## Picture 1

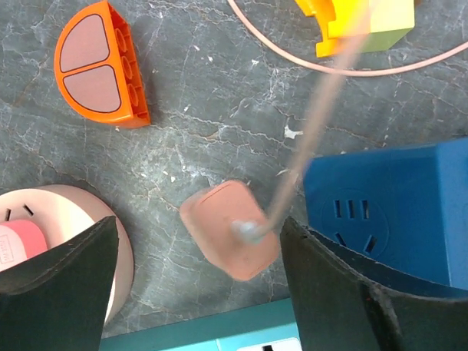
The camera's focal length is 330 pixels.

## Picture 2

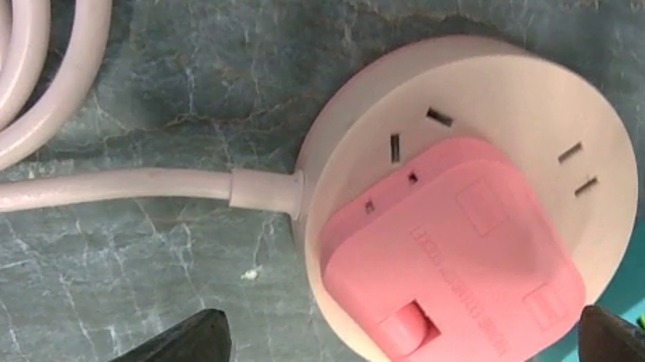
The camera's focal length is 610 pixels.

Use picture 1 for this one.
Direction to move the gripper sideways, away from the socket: right.
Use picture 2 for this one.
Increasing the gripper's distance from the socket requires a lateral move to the left.
